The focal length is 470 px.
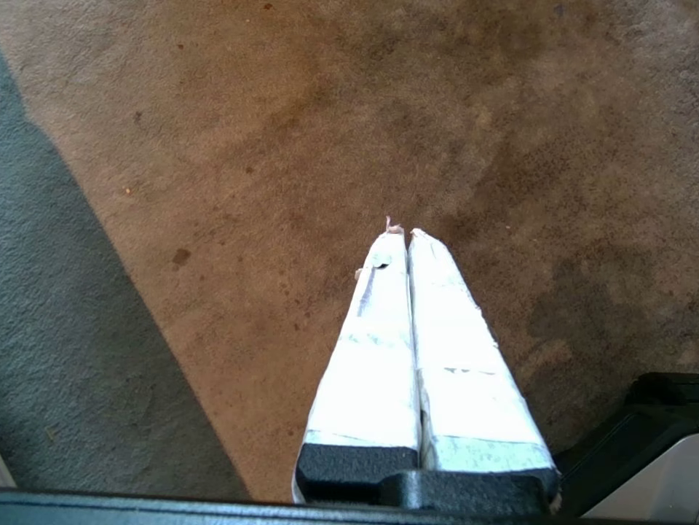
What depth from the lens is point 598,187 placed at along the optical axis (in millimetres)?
574

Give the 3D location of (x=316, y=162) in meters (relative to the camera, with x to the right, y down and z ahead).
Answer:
(-0.041, -0.123, 0.591)

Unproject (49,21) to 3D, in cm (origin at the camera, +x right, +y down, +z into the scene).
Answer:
(-38.5, -30.9, 61.6)

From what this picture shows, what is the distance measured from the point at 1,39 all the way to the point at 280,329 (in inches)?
20.38

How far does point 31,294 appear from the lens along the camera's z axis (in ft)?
1.960

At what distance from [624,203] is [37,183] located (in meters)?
0.735

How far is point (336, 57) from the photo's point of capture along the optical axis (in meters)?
0.597

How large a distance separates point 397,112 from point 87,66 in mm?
399

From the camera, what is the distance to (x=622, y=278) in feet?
1.860

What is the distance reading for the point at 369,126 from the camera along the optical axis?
0.590 m

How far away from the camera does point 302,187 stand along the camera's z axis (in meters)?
0.590

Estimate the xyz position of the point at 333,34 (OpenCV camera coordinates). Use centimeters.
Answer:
(-1.9, -28.6, 59.9)

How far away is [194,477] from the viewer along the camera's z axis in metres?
0.578

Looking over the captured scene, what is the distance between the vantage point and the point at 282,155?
59.3 cm

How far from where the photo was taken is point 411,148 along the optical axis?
587 mm

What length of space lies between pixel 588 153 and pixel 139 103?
0.566m

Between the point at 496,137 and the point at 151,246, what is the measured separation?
1.474 feet

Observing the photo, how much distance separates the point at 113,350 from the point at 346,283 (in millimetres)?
302
